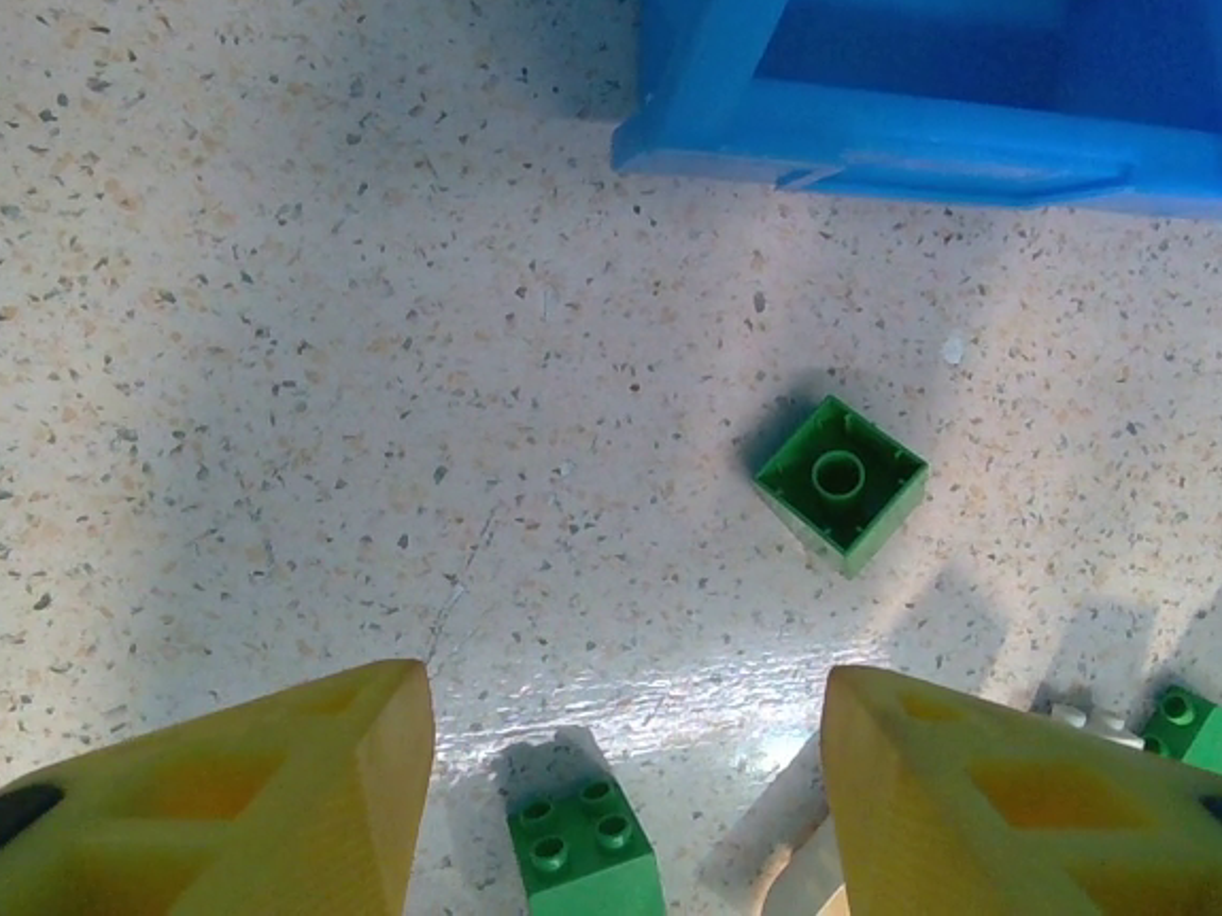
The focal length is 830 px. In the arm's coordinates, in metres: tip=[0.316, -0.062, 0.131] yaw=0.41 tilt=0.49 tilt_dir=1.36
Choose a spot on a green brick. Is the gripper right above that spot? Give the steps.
Green brick: at (583, 851)
Where the gripper would land: (484, 506)
Error right in the picture ≈ 0.019 m
Error up in the picture ≈ -0.081 m
Picture right, in the arm's axes = (cos(yaw), sin(yaw)) = (cos(0.41), sin(0.41)) = (0.917, 0.399)
Picture up, in the arm's axes = (-sin(yaw), cos(yaw)) = (-0.399, 0.917)
Move = error right × picture right + error up × picture up = 0.019 × (0.917, 0.399) + (-0.081) × (-0.399, 0.917) = (0.050, -0.067) m
New position = tip + move = (0.316, -0.062) + (0.050, -0.067) = (0.366, -0.129) m
Length of the move = √(0.050² + (-0.067)²) = 0.084 m
Lined up (within 0.02 m)? 0.084 ≥ 0.02, so no
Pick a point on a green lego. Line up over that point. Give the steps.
Green lego: at (842, 481)
Where the gripper would land: (484, 506)
Error right in the picture ≈ 0.090 m
Error up in the picture ≈ 0.006 m
Picture right, in the arm's axes = (cos(yaw), sin(yaw)) = (cos(0.41), sin(0.41)) = (0.917, 0.399)
Picture up, in the arm's axes = (-sin(yaw), cos(yaw)) = (-0.399, 0.917)
Move = error right × picture right + error up × picture up = 0.090 × (0.917, 0.399) + 0.006 × (-0.399, 0.917) = (0.080, 0.041) m
New position = tip + move = (0.316, -0.062) + (0.080, 0.041) = (0.396, -0.021) m
Length of the move = √(0.080² + 0.041²) = 0.090 m
Lined up before moving (within 0.02 m)? 0.090 ≥ 0.02, so no
